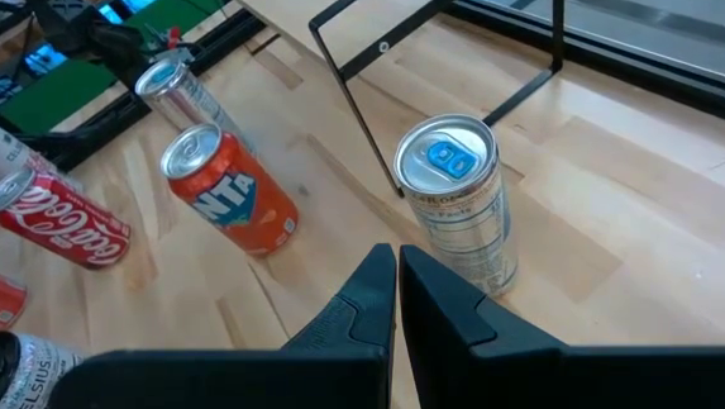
**Which is more close to camera, the spot at (125, 304) or the spot at (290, 124)? Use a full sentence.**
Of the spot at (125, 304) and the spot at (290, 124), nearest the camera position is the spot at (125, 304).

**Q: distance between the spot at (675, 163) and the spot at (20, 90)? Use a full sentence.**
Measured in 3D, the distance from the spot at (675, 163) to the spot at (20, 90) is 70.9 inches.

**What's the depth to the spot at (610, 246)? Use a full sentence.**
The spot at (610, 246) has a depth from the camera of 11.1 inches.

**From where this photo was taken, how far away is the spot at (20, 90)? Tell me briefly.**
The depth of the spot at (20, 90) is 54.5 inches.

